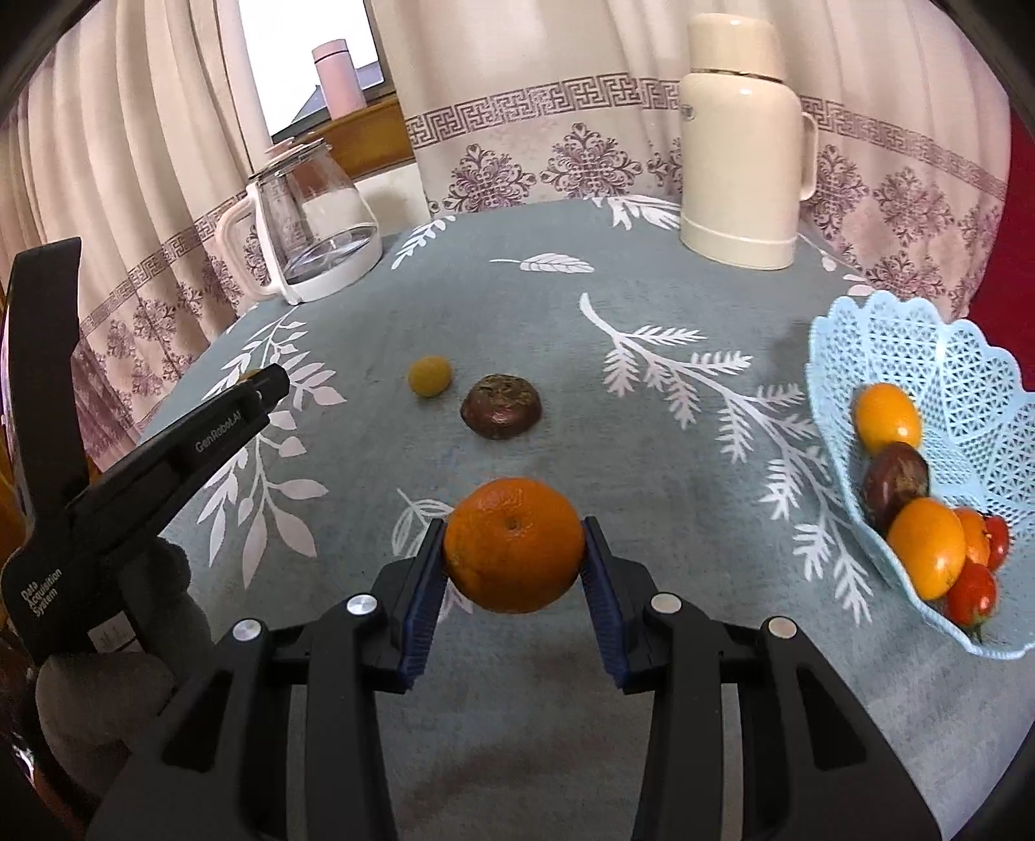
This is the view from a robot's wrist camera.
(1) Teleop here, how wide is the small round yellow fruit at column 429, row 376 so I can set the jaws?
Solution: 3.0 cm
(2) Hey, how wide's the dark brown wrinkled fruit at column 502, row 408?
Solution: 3.9 cm
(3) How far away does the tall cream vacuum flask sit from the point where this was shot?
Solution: 23.0 cm
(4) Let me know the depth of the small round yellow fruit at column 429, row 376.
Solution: 24.0 cm
